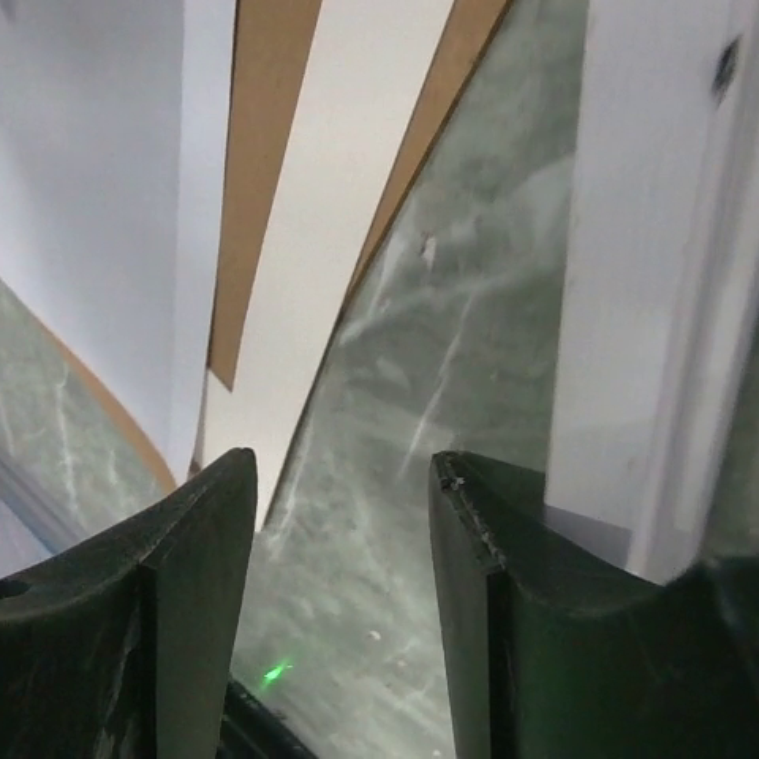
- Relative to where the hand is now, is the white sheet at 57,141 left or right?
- From what I can see, left.
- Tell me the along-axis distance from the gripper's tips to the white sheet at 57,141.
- Roughly 0.107 metres ahead of the tips.
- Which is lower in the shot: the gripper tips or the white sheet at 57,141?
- In the shot, the gripper tips appear lower than the white sheet at 57,141.
